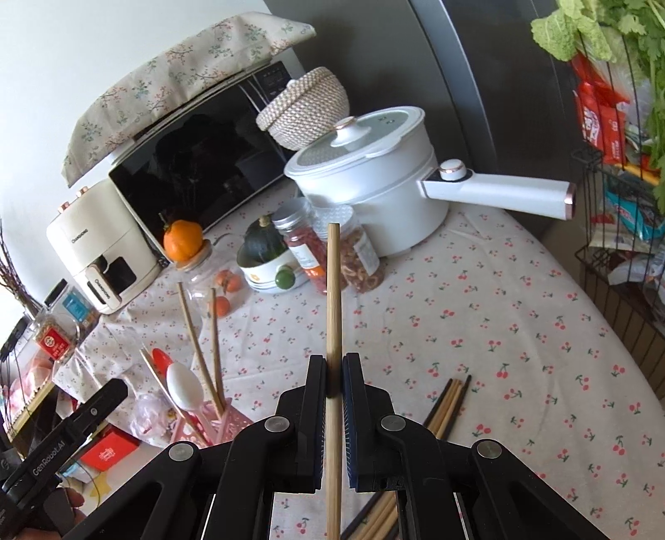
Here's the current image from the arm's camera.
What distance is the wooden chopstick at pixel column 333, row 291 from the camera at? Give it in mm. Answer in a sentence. The distance from the camera to the wooden chopstick at pixel column 333, row 291 is 140 millimetres.
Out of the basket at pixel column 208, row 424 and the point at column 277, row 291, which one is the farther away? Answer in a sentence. Between the basket at pixel column 208, row 424 and the point at column 277, row 291, the greater distance from the camera belongs to the point at column 277, row 291.
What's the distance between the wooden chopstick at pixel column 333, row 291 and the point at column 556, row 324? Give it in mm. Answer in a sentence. The Euclidean distance from the wooden chopstick at pixel column 333, row 291 to the point at column 556, row 324 measures 279 millimetres.
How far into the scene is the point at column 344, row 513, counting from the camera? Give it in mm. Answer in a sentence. As far as I can tell, the point at column 344, row 513 is 231 millimetres from the camera.
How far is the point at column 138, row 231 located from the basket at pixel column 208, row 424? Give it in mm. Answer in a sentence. The point at column 138, row 231 and the basket at pixel column 208, row 424 sit about 597 millimetres from each other.
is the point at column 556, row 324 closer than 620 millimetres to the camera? Yes.
